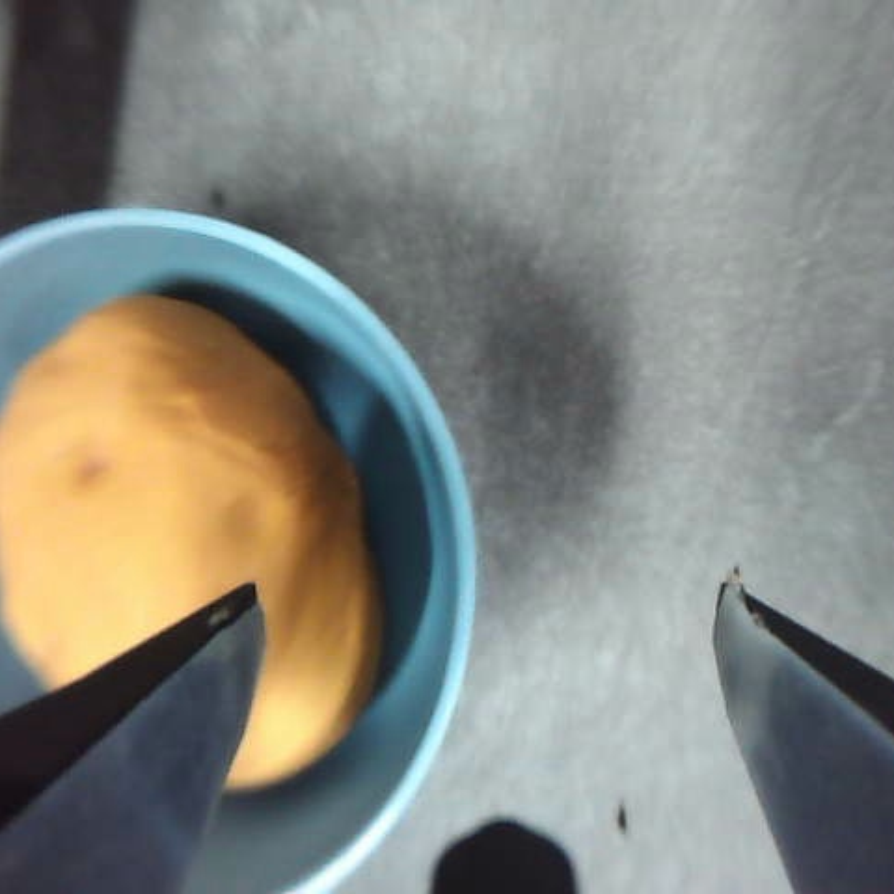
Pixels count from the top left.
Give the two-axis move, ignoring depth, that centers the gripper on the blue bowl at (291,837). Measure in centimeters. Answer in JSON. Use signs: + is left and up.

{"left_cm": 3.5, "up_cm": -4.8}

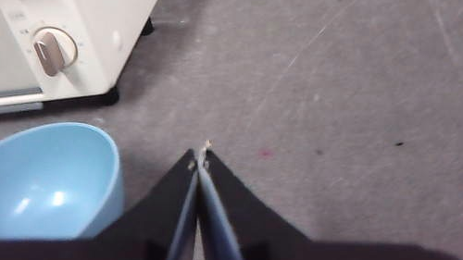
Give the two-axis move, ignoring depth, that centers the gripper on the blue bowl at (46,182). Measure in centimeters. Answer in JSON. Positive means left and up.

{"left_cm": 10.9, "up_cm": -10.5}

